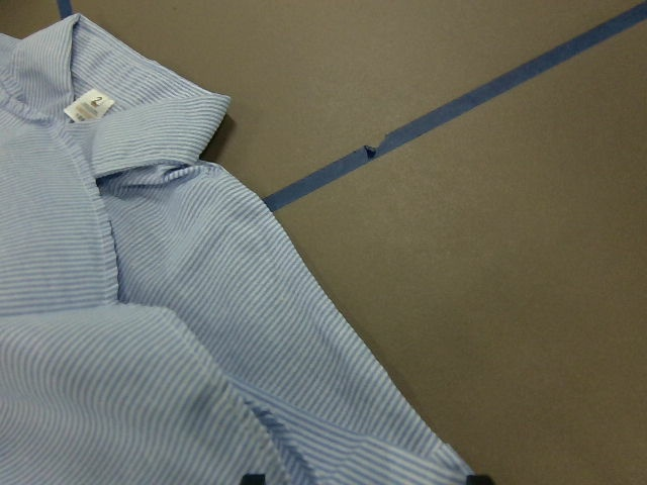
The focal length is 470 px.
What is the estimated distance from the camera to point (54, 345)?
16.5cm

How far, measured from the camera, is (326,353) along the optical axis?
187 millimetres

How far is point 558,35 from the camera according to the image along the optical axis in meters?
0.242

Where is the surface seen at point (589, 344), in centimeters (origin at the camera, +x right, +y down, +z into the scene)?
(9.7, 3.8, 17.2)

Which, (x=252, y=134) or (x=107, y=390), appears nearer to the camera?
(x=107, y=390)

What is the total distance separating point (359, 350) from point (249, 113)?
15.0 cm

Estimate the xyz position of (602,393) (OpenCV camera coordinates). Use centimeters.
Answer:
(9.7, 5.4, 16.3)

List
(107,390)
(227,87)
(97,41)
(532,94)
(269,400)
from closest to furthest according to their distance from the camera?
1. (107,390)
2. (269,400)
3. (532,94)
4. (227,87)
5. (97,41)

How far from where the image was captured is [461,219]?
204 mm

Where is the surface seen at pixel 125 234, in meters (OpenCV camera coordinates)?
(-0.096, -0.003, 0.225)

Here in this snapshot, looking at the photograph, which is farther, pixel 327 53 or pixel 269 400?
pixel 327 53

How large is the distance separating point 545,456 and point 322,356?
0.279ft

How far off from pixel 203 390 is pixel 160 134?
14.9 centimetres

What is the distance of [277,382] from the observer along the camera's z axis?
185mm

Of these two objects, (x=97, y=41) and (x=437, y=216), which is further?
(x=97, y=41)

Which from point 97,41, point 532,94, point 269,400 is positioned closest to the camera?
point 269,400

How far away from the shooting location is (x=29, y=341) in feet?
0.552

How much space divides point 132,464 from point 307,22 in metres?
0.252

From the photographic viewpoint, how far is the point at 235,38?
0.295 meters

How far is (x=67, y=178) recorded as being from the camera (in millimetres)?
245

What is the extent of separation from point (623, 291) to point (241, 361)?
15.2 cm

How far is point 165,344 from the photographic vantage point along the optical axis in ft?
0.530

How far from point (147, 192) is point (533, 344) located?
0.635ft
